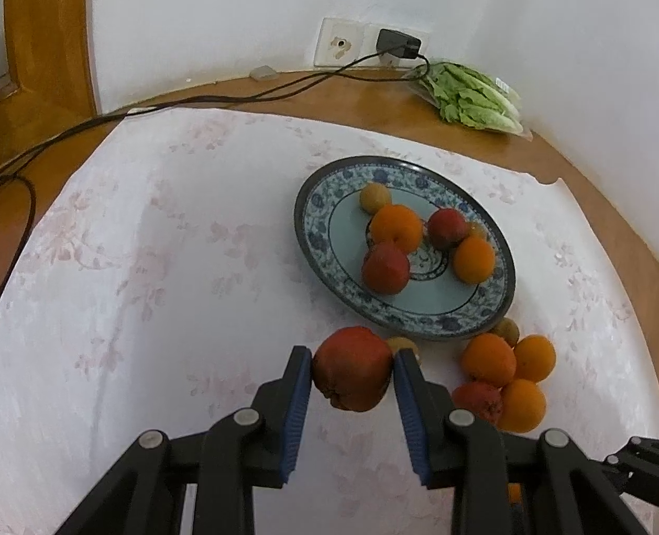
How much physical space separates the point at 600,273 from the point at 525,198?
0.14 meters

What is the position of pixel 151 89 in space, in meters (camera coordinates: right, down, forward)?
(-0.229, -0.226, 0.319)

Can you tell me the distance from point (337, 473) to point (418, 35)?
0.69 meters

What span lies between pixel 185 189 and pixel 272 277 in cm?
10.7

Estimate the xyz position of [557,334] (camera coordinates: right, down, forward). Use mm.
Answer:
(194, 57, 223)

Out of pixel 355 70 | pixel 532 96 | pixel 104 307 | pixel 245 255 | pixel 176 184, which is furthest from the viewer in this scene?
pixel 532 96

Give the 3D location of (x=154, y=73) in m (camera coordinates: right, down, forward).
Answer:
(-0.222, -0.242, 0.307)

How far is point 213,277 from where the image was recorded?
191 millimetres

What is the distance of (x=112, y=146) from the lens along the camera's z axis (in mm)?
252

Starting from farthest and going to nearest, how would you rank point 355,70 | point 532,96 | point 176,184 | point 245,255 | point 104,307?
1. point 532,96
2. point 355,70
3. point 176,184
4. point 245,255
5. point 104,307

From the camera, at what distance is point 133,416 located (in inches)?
5.18

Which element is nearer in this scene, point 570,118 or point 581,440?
point 581,440

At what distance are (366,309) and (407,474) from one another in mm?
98

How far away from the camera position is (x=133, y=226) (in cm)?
19.9

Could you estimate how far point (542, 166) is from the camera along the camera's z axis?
1.483 feet

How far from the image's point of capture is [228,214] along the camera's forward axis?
0.737 feet

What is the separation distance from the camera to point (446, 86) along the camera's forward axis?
0.44 m

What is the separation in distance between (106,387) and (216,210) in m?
0.14

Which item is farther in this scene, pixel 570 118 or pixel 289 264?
pixel 570 118

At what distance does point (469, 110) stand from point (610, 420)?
0.46 m

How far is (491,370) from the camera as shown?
0.16 m

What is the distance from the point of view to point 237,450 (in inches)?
2.56

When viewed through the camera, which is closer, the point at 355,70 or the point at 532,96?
the point at 355,70
